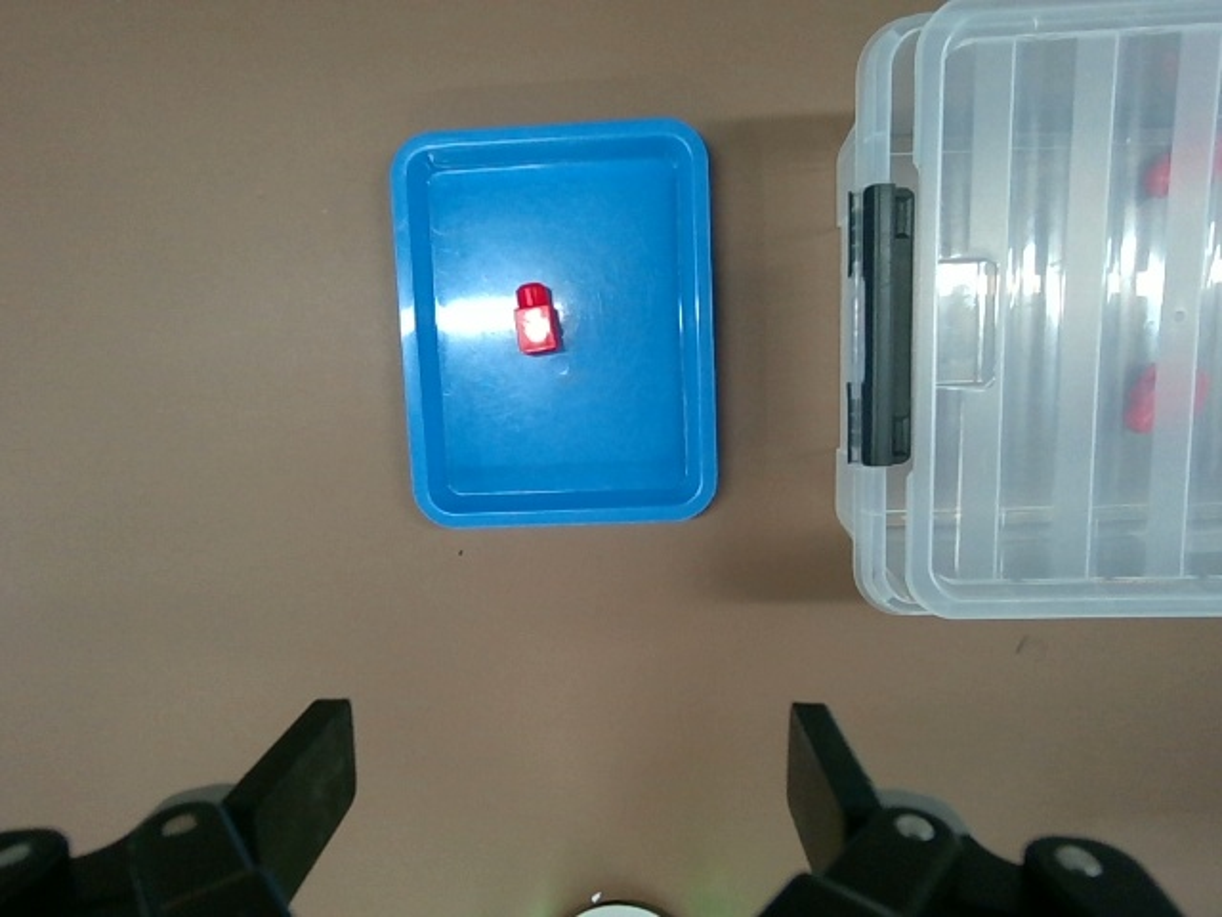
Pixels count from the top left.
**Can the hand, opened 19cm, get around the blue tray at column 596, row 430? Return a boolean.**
False

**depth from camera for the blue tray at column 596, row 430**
Approximately 65.9cm.

